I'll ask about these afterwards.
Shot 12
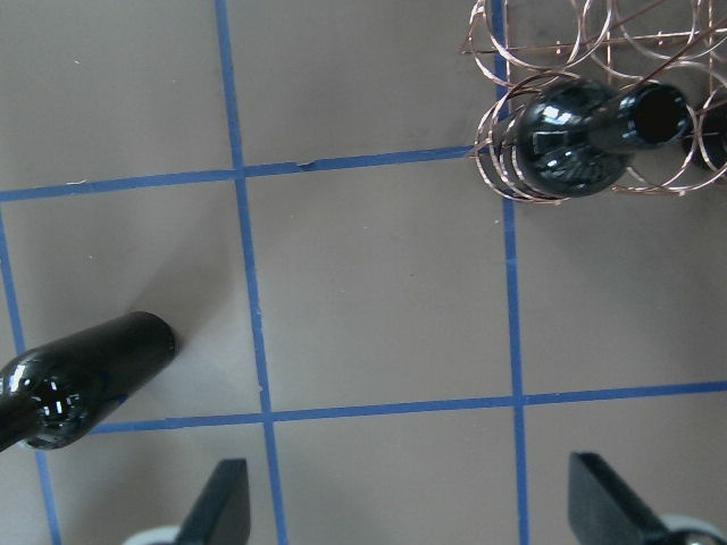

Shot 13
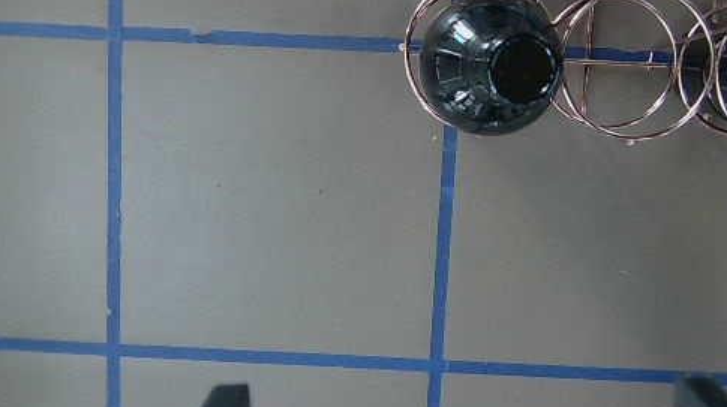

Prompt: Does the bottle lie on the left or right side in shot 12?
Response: Left

